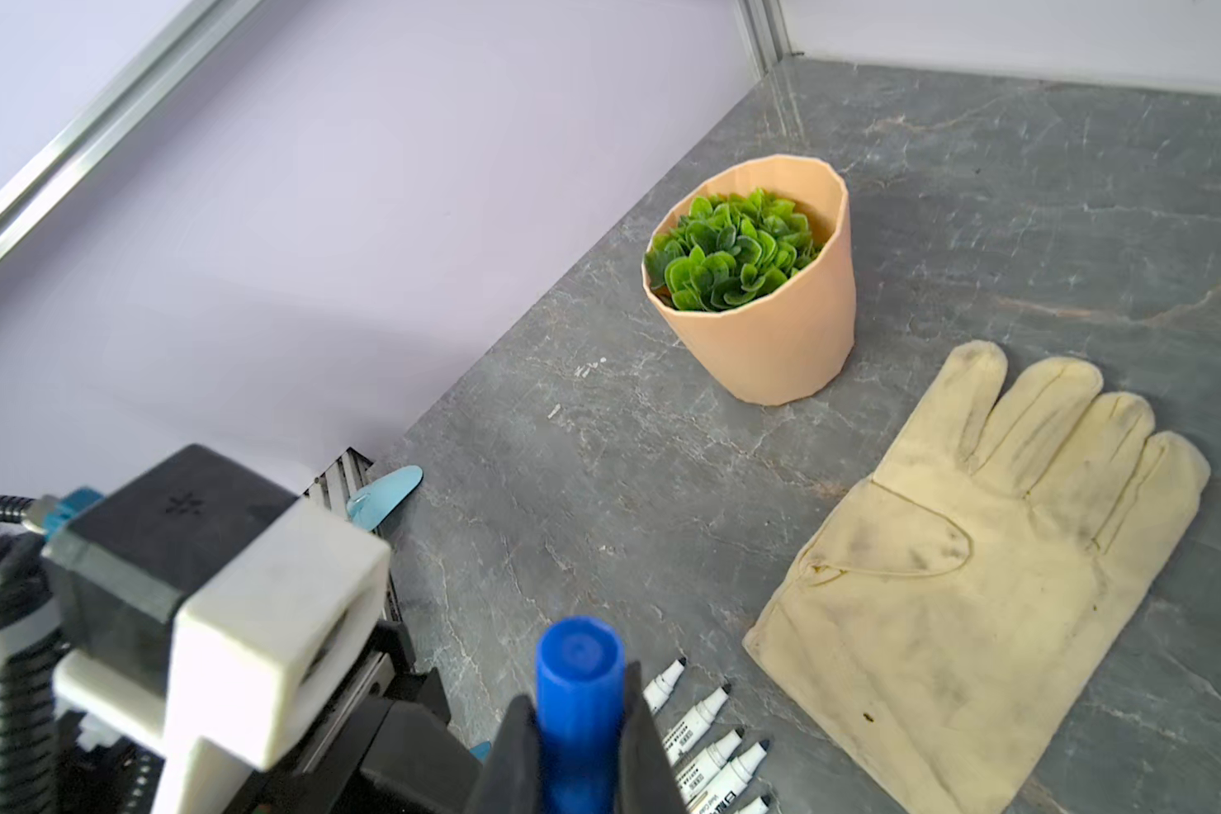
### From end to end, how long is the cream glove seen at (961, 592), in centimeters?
23.1

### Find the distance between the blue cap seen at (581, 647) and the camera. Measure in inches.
3.2

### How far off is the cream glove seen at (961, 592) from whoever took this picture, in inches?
11.9

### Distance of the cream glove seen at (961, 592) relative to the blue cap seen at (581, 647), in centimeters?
31.0

